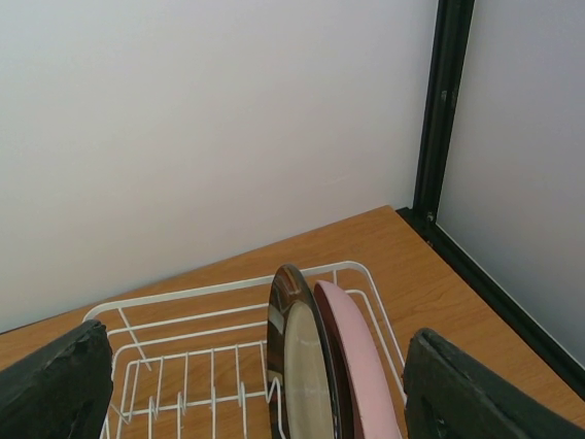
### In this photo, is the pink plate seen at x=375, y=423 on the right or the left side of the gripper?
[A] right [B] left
A

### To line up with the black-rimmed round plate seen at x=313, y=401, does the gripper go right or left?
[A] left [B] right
B

